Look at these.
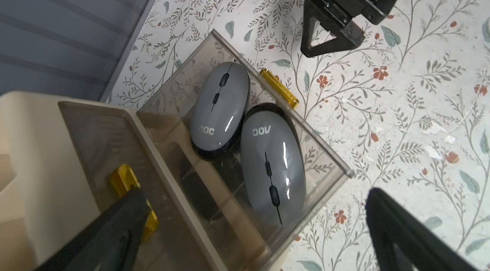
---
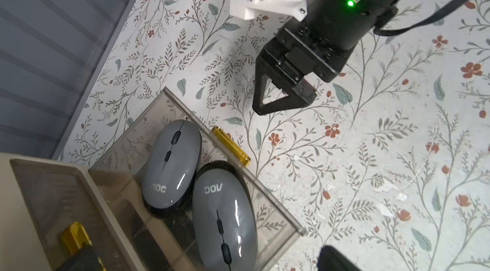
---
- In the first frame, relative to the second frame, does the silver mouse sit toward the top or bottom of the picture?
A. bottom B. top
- B
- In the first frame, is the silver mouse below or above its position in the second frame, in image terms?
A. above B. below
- A
